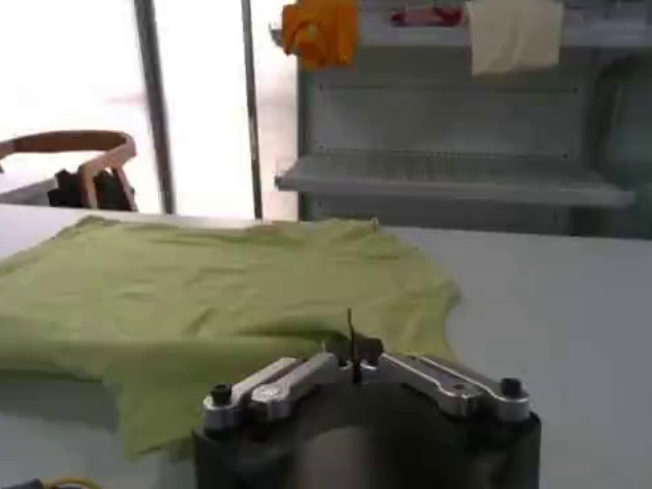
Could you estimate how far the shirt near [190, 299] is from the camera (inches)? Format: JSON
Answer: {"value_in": 16.9}
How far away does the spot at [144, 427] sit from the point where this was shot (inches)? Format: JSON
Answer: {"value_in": 10.4}
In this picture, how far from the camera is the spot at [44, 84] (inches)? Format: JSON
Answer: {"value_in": 78.1}
